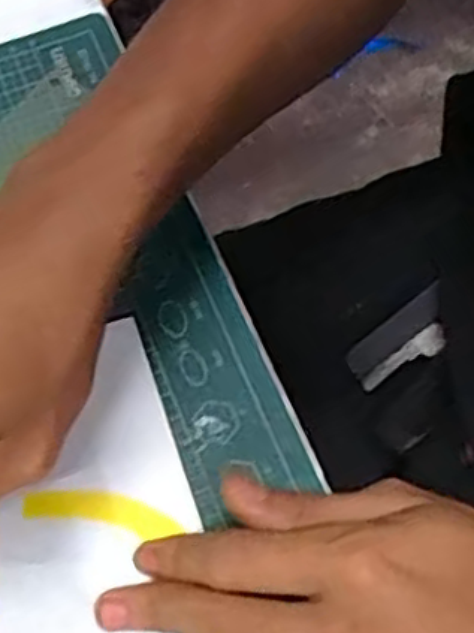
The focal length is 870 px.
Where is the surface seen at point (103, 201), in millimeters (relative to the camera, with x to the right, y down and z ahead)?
(-44, -38, 278)

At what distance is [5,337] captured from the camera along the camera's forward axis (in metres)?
0.250

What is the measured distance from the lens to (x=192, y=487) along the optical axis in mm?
340

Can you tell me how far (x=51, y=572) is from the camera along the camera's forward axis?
31.9 cm

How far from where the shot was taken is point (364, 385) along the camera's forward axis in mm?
468

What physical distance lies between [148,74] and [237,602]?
0.592 ft

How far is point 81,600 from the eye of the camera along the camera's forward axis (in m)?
0.320

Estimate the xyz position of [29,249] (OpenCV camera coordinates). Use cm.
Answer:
(-6.5, -2.1, 26.4)

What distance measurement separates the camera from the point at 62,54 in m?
0.419

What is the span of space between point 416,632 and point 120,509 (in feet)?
0.381

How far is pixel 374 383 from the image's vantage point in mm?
468

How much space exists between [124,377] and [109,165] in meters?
0.102

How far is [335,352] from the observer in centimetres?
47.2

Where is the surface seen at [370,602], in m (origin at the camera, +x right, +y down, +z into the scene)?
(0.039, 0.084, 0.274)

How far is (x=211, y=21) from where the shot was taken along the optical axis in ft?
1.031
